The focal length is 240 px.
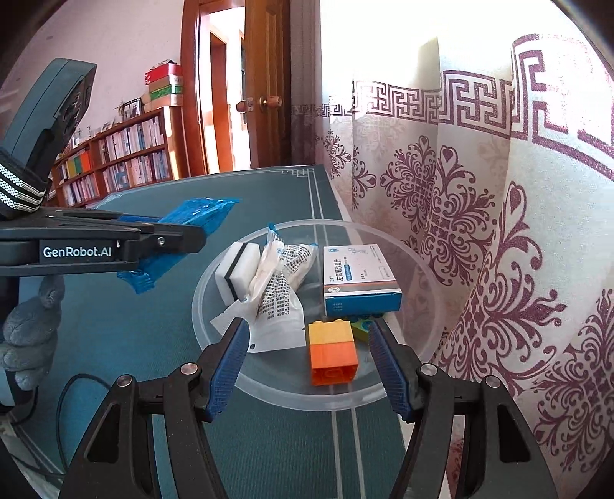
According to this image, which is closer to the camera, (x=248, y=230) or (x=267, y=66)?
(x=248, y=230)

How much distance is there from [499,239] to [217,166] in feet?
6.531

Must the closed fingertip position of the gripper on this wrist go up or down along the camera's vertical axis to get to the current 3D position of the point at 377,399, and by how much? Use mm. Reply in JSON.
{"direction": "down", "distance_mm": 48}

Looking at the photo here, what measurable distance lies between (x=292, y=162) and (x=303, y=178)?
2.131 feet

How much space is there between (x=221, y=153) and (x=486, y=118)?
8.294ft

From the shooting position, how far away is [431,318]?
175mm

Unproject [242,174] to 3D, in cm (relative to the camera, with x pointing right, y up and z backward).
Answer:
(-17.7, 23.1, -59.8)

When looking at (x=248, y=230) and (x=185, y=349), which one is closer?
(x=185, y=349)

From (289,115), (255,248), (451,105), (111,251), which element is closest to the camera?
(111,251)

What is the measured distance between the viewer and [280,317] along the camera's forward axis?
17.4 centimetres

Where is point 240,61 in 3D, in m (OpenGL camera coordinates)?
(-0.939, 2.787, -2.340)

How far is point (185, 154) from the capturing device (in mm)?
1445

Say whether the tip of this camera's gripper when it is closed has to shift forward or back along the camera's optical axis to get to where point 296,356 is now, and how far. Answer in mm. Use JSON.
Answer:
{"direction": "forward", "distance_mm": 54}

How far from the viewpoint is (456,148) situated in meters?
0.151

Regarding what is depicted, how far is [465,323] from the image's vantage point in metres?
0.114

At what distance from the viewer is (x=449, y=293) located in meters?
0.213

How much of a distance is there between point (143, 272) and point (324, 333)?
0.430 feet

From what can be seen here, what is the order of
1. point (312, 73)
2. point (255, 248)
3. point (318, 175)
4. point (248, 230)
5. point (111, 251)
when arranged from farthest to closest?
point (312, 73)
point (318, 175)
point (248, 230)
point (255, 248)
point (111, 251)

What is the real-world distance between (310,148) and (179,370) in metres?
1.119

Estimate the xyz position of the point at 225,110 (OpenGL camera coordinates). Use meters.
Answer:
(-0.925, 1.677, -2.159)

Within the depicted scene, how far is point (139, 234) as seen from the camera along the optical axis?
0.096 meters

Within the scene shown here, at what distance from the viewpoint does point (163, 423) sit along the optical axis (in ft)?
0.410

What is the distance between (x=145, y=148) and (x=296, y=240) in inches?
66.45

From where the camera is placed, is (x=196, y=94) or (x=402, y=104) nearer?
(x=402, y=104)

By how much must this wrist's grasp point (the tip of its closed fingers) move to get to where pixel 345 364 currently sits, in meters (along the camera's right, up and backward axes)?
(0.024, -0.033, -0.015)

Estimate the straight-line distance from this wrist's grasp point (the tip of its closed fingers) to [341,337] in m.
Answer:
0.044

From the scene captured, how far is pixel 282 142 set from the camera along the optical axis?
1.044 meters
